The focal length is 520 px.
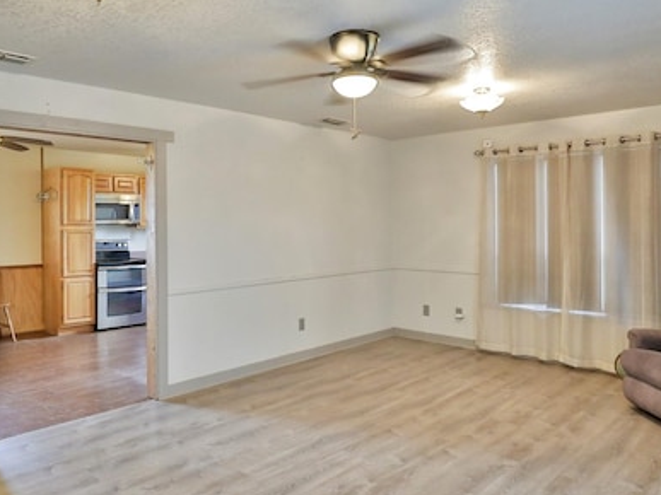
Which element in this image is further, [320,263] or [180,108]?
[320,263]

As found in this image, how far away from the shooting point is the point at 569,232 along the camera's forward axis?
5339mm

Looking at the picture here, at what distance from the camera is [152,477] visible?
3.03 m

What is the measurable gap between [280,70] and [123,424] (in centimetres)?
276

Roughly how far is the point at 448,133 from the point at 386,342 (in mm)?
2597

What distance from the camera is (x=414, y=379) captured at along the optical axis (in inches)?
196

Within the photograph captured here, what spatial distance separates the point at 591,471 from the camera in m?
3.25

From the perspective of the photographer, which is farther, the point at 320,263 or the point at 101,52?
the point at 320,263

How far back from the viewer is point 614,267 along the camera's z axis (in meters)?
5.12

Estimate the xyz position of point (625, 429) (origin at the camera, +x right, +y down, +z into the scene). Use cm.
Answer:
(204, 125, 390)

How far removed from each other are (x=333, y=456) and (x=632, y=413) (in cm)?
240

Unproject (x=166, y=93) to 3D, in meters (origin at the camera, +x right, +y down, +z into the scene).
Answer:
(-1.32, -1.25, 4.06)

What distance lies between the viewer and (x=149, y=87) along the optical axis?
389 cm

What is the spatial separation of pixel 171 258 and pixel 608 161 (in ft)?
13.6

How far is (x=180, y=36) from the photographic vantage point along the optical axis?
279cm

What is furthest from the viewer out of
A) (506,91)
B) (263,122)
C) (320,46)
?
(263,122)

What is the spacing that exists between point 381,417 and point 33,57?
11.2 feet

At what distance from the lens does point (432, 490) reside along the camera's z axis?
297 centimetres

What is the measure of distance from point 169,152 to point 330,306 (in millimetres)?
2578

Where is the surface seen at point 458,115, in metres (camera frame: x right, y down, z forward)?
(1.25, -1.31, 5.18)

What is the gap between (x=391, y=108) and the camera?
480 centimetres

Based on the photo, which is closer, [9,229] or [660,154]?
[660,154]

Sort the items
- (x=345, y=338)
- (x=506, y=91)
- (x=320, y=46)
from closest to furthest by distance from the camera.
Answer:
(x=320, y=46)
(x=506, y=91)
(x=345, y=338)
